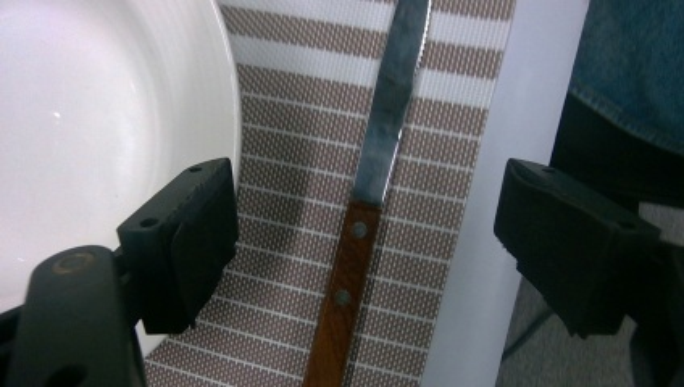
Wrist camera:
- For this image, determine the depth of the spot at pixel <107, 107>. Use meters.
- 0.154 m.
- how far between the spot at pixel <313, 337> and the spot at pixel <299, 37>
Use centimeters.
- 12.8 cm.
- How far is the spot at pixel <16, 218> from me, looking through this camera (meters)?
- 0.152 m.
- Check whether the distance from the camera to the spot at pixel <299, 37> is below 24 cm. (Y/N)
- Y.
